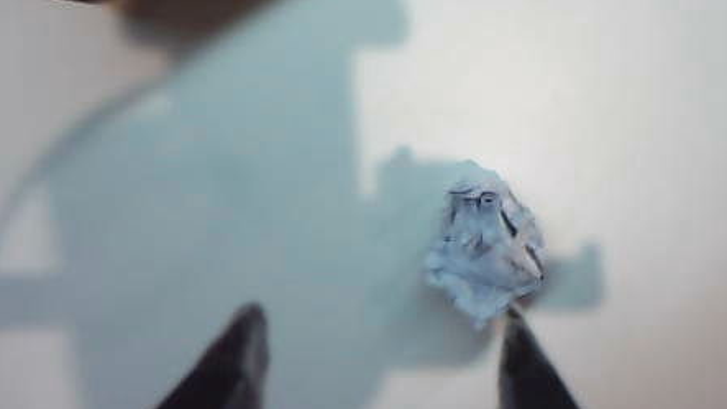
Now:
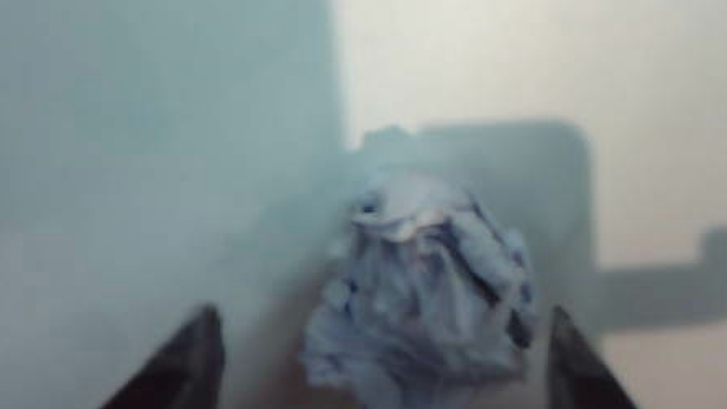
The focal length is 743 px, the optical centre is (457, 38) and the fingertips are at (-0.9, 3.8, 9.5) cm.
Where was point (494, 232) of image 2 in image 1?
[518, 204]
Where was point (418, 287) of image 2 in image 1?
[482, 224]
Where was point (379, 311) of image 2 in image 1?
[463, 243]
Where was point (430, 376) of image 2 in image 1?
[489, 285]
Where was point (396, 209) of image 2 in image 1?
[471, 182]
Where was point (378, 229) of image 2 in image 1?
[462, 193]
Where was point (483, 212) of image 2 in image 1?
[513, 194]
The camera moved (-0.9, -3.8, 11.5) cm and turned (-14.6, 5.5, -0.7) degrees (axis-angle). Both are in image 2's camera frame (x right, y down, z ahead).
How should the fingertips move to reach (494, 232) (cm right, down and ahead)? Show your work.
In image 1: (518, 204)
Lens distortion: small
Without the rotation = (518, 204) rotated by (14.6, -5.5, 0.7) degrees = (445, 12)
Shift in y = 12 - 232 = -220 px
Pixels from centre = 12 - 38 = -26 px
Depth = (focal length · move down - pixels from centre · move ahead) / shift = (743 · (-3.8) - (-26) · 11.5) / (-220) = (-2823.4 - (-299)) / (-220) = -2524.4 / (-220) = 11.5 cm
Right of the camera = (x - centre x) · depth / focal length = (494 - 457) · 11.5 / 743 = 0.6 cm
Down from the camera = (y - centre y) · depth / focal length = (232 - 38) · 11.5 / 743 = 3.0 cm
Offset = (right, down, depth) - fingertips = (0.6, 3.0, 11.5) - (-0.9, 3.8, 9.5) = (1.5, -0.8, 2.0) cm
Between the fingers? no
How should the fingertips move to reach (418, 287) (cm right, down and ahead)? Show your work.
In image 1: (482, 224)
Lens distortion: small
Without the rotation = (482, 224) rotated by (14.6, -5.5, 0.7) degrees = (409, 31)
Shift in y = 31 - 287 = -256 px
Pixels from centre = 31 - 38 = -7 px
Depth = (focal length · move down - pixels from centre · move ahead) / shift = (743 · (-3.8) - (-7) · 11.5) / (-256) = (-2823.4 - (-80.5)) / (-256) = -2742.9 / (-256) = 10.7 cm
Right of the camera = (x - centre x) · depth / focal length = (418 - 457) · 10.7 / 743 = -0.6 cm
Down from the camera = (y - centre y) · depth / focal length = (287 - 38) · 10.7 / 743 = 3.6 cm
Offset = (right, down, depth) - fingertips = (-0.6, 3.6, 10.7) - (-0.9, 3.8, 9.5) = (0.3, -0.2, 1.2) cm
Between the fingers? maybe
